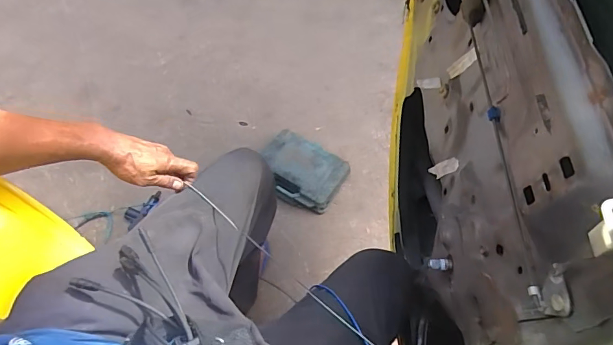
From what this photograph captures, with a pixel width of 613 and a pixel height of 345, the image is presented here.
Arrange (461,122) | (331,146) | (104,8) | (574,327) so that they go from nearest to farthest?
1. (574,327)
2. (461,122)
3. (331,146)
4. (104,8)

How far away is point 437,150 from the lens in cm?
56.1

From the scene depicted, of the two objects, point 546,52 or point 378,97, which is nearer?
point 546,52

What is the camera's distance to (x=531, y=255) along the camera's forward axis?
345 millimetres

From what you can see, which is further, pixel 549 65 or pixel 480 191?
pixel 480 191

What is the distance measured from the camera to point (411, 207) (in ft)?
2.667

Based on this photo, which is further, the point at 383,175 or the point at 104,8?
the point at 104,8

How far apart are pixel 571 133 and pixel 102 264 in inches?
20.09

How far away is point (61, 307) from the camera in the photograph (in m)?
0.459

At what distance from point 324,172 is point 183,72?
630mm

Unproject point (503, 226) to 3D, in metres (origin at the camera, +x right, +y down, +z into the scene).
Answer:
(0.190, 0.052, 0.397)

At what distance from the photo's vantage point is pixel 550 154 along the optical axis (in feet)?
0.963

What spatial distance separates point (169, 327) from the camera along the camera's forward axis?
0.456 m

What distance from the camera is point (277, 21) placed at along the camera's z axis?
153.3 centimetres

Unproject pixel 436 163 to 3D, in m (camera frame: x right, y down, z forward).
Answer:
(0.178, -0.012, 0.562)

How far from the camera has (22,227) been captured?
20.54 inches

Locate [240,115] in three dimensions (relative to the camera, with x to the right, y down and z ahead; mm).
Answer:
(-209, -182, 1301)

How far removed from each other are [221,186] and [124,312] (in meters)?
0.228

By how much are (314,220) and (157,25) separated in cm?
94.1

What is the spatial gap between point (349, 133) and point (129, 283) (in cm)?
90.3

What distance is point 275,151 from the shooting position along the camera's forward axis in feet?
3.840

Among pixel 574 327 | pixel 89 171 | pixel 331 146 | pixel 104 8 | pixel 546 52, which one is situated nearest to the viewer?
pixel 574 327

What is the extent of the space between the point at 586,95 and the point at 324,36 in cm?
126.8
